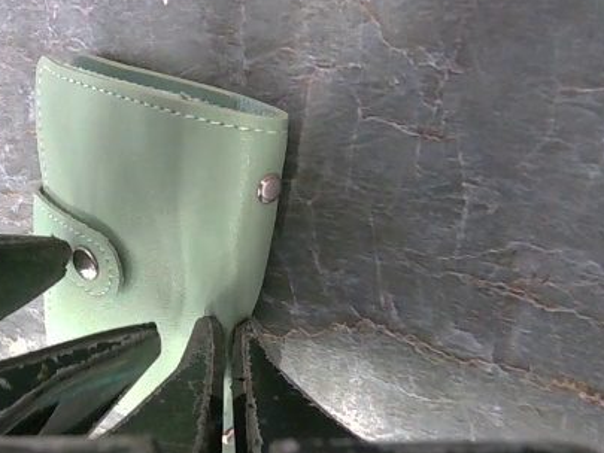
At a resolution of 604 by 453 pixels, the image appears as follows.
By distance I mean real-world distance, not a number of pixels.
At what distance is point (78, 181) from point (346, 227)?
78 mm

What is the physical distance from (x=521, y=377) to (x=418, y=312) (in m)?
0.02

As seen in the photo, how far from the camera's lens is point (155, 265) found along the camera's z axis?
153mm

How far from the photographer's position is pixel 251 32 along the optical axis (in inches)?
5.26

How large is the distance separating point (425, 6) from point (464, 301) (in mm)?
58

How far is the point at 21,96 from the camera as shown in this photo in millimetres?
184

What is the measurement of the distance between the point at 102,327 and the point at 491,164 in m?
0.12

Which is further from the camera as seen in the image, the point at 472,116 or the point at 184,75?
the point at 184,75

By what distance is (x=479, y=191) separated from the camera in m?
0.12

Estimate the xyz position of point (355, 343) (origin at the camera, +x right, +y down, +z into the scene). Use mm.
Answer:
(13, 28, 139)

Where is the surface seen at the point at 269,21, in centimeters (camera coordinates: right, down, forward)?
(-0.7, -4.5, 13.0)

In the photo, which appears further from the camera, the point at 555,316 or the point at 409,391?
the point at 409,391

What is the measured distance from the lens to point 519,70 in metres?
0.11

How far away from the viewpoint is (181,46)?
145 mm

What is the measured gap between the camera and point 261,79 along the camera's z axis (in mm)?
135

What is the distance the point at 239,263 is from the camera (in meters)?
0.14

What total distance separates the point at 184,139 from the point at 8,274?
57 millimetres

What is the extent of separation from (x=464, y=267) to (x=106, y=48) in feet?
0.36

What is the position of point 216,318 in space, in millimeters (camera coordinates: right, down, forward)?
(-22, 23, 147)

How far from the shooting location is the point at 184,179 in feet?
0.46

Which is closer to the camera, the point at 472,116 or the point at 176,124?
the point at 472,116
